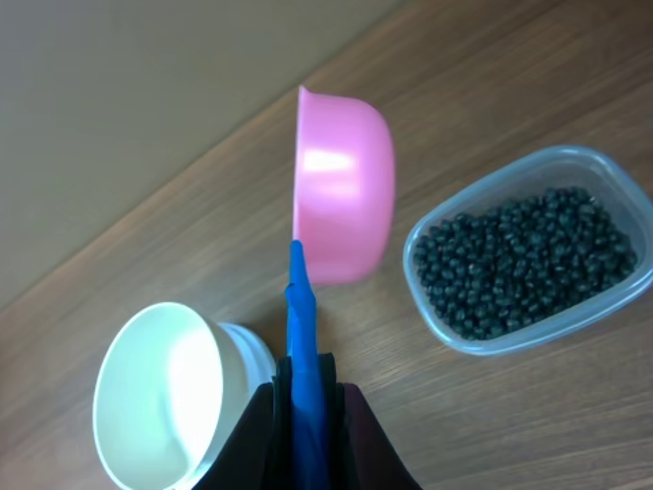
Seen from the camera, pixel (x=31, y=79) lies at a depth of 17.8 inches.
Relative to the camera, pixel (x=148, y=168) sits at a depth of 24.0 inches.
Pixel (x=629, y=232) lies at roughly 12.1 inches from the camera.
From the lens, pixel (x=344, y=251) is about 6.4 inches away.
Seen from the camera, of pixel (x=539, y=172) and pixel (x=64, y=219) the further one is pixel (x=64, y=219).
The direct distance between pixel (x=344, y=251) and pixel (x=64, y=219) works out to 24.4 inches.
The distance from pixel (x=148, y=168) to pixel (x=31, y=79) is 7.2 inches.
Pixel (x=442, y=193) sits 16.8 inches from the camera.
